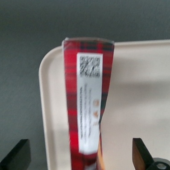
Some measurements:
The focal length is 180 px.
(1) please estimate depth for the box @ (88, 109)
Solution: ~13.2 cm
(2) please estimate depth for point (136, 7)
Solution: ~23.6 cm
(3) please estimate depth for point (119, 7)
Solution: ~23.5 cm
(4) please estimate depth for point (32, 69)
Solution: ~23.3 cm
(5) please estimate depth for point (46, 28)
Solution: ~23.1 cm
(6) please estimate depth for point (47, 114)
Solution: ~23.5 cm
